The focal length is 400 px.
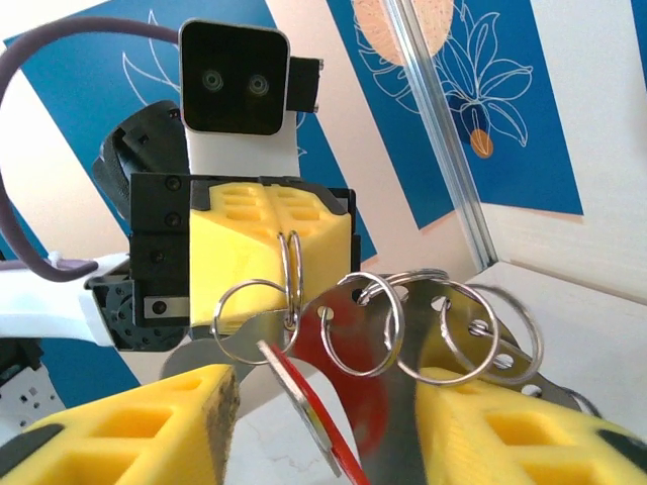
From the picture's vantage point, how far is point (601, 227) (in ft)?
1.994

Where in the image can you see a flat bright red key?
(355, 414)

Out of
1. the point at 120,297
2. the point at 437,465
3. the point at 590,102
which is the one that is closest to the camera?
the point at 437,465

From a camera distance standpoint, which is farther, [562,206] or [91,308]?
[562,206]

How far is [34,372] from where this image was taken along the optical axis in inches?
15.72

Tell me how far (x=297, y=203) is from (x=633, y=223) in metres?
0.613

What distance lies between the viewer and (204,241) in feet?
0.360

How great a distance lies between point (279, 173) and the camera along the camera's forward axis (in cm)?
18.1

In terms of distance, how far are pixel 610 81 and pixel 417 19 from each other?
38.9cm

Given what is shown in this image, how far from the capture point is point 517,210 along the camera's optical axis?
0.765 m

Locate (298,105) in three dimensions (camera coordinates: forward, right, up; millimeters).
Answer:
(173, -10, 60)

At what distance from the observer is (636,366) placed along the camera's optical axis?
49.6 centimetres

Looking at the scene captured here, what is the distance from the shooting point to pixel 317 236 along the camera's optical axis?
0.352 ft

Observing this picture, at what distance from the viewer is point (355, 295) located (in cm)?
9.2

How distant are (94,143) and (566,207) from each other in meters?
0.796

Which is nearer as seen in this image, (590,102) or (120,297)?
(120,297)

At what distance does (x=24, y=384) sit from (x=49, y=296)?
6.50 inches

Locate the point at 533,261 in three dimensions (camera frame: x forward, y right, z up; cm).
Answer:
(79.4, 42.6, -3.8)
